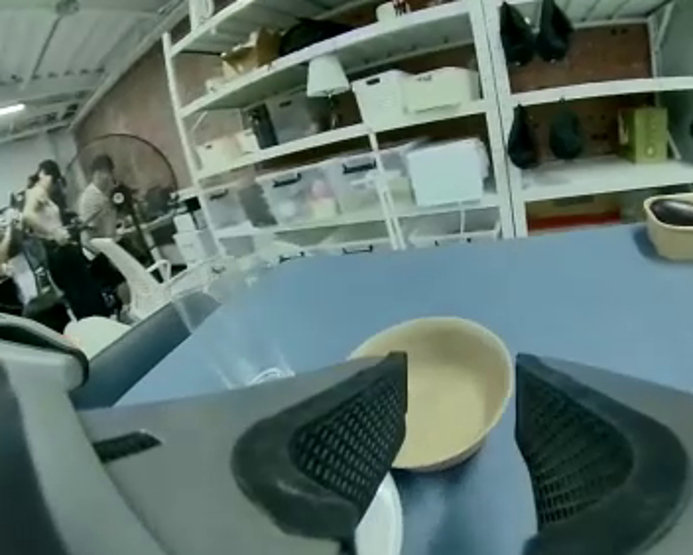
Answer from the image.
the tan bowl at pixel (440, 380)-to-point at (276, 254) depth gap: 1.679 m
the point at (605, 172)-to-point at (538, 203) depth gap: 0.499 m
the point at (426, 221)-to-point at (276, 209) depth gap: 0.321 m
